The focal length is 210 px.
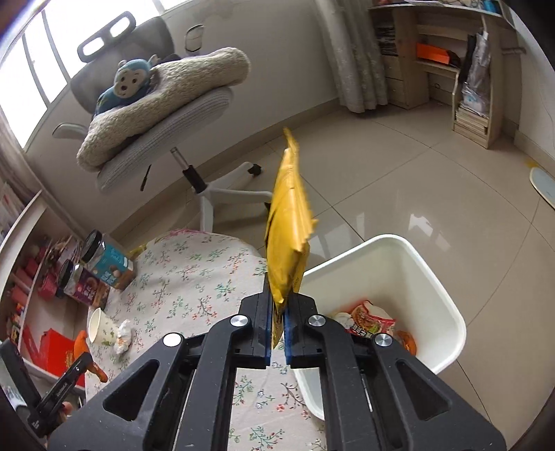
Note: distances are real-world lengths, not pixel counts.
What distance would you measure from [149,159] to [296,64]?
1.09m

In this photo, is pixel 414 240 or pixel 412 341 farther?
pixel 414 240

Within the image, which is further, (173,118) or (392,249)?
(173,118)

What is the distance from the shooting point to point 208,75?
0.41 meters

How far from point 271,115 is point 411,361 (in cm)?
136.2

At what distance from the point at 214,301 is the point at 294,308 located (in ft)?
0.95

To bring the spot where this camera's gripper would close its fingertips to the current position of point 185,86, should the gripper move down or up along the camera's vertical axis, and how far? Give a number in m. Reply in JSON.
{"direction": "up", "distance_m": 0.376}

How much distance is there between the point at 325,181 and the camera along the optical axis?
847 mm

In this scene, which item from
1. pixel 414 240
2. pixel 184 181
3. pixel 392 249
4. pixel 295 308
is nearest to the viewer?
pixel 295 308

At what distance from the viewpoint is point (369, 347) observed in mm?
67

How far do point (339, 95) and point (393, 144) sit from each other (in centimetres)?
52.0

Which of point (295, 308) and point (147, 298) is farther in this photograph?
point (147, 298)

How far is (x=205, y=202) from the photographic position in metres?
0.81

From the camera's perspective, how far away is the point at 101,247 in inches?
15.15

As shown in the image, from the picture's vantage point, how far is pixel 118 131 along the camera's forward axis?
1.238 feet

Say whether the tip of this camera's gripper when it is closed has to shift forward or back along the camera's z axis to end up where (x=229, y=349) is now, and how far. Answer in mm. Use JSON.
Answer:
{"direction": "back", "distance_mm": 67}

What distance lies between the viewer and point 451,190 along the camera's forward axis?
23.04 inches

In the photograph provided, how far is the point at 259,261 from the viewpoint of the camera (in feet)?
1.24

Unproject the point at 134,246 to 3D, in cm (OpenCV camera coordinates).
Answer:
(-88.3, 12.1, 110.8)

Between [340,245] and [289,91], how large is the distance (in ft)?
3.36

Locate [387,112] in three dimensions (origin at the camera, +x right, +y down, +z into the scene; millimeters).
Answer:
(682, -708, 1060)

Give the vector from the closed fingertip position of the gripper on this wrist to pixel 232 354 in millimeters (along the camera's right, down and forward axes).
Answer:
(-17, 8, -65)

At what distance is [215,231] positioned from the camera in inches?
34.76

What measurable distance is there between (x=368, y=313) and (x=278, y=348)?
21.9 centimetres

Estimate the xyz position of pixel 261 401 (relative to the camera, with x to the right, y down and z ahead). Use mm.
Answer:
(-22, 227, 208)

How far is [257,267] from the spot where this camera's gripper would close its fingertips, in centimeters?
24.2

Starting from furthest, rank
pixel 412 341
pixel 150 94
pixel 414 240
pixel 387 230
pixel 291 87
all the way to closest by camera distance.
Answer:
1. pixel 291 87
2. pixel 387 230
3. pixel 414 240
4. pixel 150 94
5. pixel 412 341
